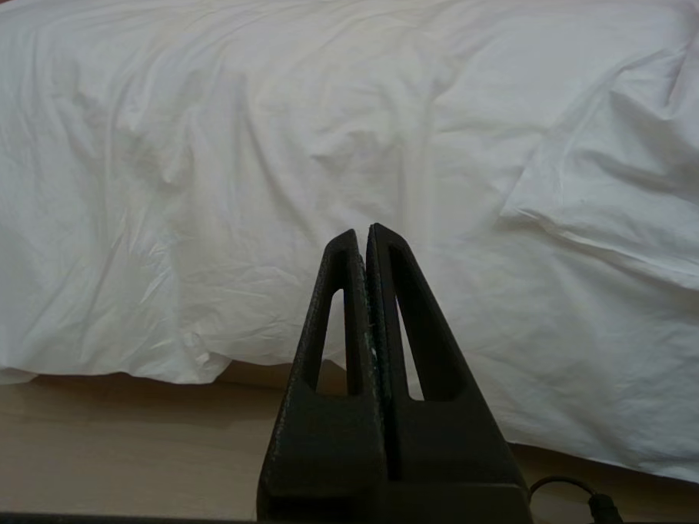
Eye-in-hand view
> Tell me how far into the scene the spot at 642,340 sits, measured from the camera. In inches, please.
Depth: 20.3 inches.
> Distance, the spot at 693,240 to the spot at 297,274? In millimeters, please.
Close to 373 millimeters.
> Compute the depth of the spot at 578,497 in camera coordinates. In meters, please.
Estimated at 0.741 meters.
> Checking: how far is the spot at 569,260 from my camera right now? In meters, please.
I'd say 0.495 meters.
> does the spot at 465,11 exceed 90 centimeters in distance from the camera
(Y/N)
N
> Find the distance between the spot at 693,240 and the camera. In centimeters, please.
47.9 centimeters.
